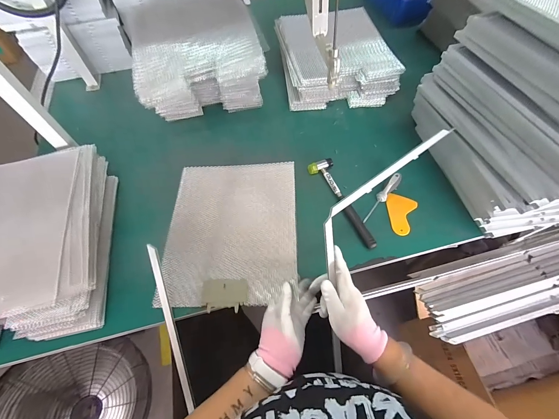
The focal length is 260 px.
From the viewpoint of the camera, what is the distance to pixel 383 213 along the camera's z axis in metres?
0.617

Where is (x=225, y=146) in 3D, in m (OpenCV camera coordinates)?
(-0.151, -0.176, 0.719)

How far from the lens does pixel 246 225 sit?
1.885ft

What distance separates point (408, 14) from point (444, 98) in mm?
664

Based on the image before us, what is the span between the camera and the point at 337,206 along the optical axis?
435 mm

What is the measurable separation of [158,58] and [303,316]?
0.611 meters

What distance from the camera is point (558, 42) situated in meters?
0.351

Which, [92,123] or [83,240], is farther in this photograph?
[92,123]

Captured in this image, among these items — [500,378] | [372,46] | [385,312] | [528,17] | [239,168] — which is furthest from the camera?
[385,312]

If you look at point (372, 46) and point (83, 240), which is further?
point (372, 46)

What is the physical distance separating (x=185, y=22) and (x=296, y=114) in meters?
0.349

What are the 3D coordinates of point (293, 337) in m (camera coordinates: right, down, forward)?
(0.023, 0.208, 0.422)

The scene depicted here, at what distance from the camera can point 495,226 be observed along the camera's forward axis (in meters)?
0.612

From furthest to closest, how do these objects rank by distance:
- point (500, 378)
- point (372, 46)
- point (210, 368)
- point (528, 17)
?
point (500, 378)
point (372, 46)
point (210, 368)
point (528, 17)

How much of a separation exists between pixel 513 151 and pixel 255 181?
49.0 cm

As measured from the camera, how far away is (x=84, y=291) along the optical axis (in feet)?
1.422

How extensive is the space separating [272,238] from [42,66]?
802 millimetres

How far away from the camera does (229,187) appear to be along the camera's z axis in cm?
62.2

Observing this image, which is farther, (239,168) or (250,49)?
(239,168)

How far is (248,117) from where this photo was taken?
75.6cm

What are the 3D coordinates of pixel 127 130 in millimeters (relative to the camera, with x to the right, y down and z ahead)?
(-401, -208, 681)

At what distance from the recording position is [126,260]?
57.4 centimetres

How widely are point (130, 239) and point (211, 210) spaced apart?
7.70 inches
